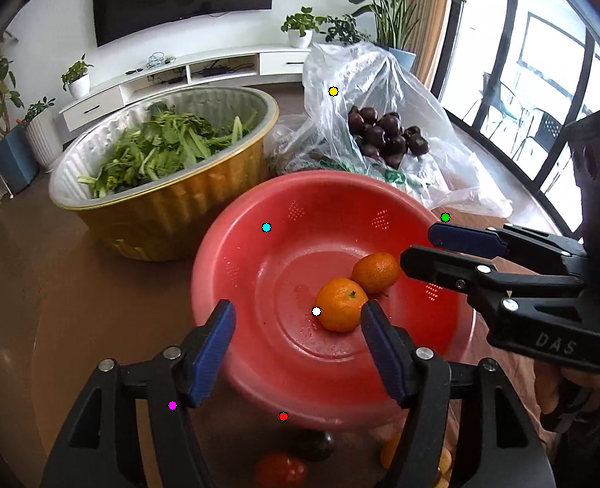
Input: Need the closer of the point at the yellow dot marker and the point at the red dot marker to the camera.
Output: point at the red dot marker
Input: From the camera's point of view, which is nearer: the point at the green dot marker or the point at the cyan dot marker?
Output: point at the cyan dot marker
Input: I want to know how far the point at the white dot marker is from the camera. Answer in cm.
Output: 16.8
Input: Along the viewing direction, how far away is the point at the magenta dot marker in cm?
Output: 4.9
